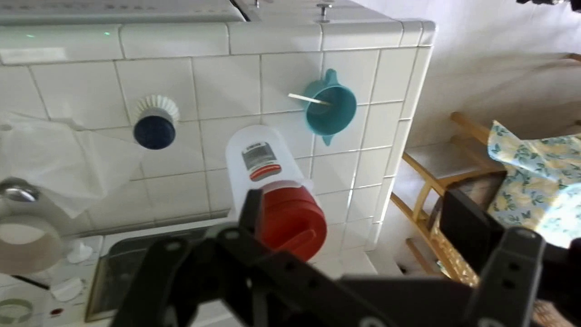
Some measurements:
Looking through the camera, point <149, 17> is about 50 cm away.
Between point <554, 160> and point <49, 260>, the one lying at greater depth is point <554, 160>.
The camera's distance to point <440, 193> comes out to 168 cm.
From the lens, point <308, 87> is about 60 cm away.
